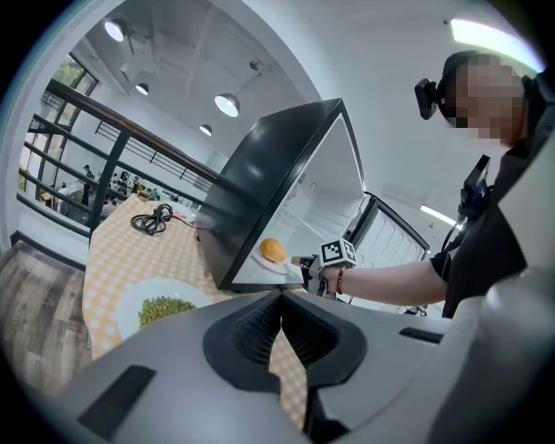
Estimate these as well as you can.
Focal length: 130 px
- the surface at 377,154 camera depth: 216.5 cm
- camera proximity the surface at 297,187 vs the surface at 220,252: the surface at 220,252
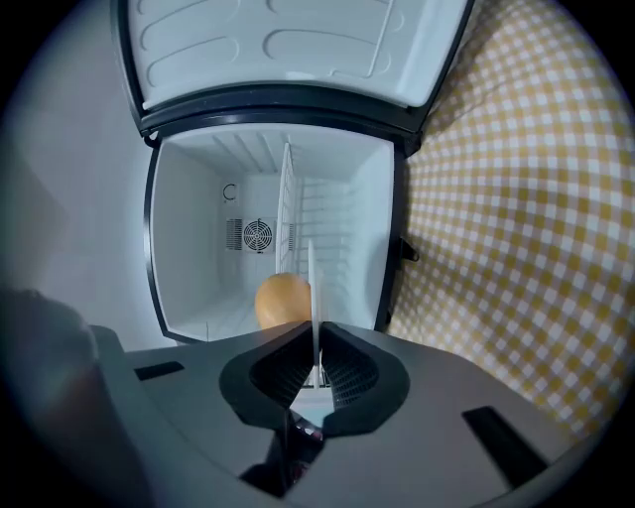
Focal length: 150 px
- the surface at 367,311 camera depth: 27.3 cm
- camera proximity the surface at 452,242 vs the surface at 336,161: the surface at 452,242
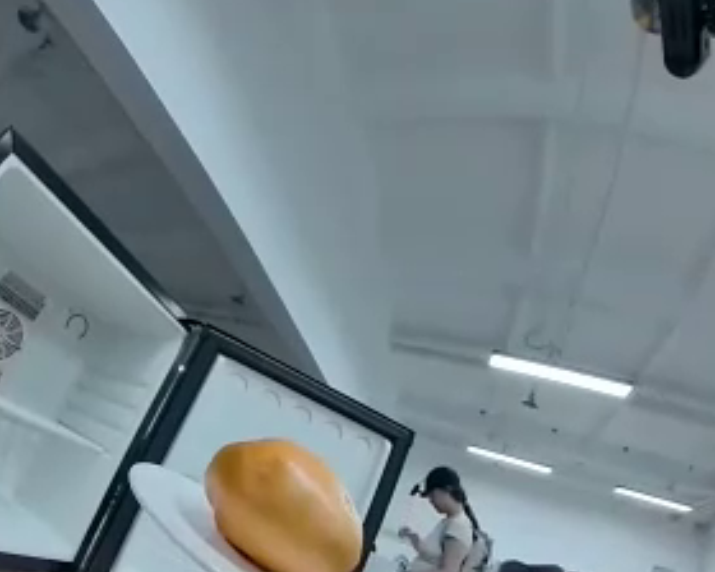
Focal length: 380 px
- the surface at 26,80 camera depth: 215.8 cm
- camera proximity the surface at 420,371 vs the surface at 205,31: the surface at 205,31
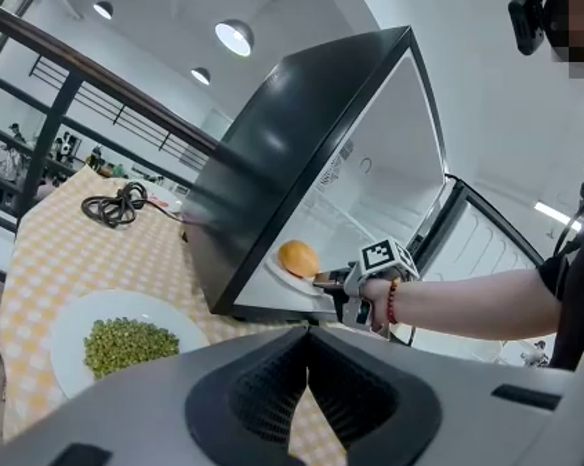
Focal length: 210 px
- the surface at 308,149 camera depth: 22.8 cm
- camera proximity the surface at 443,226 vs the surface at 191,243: the surface at 191,243
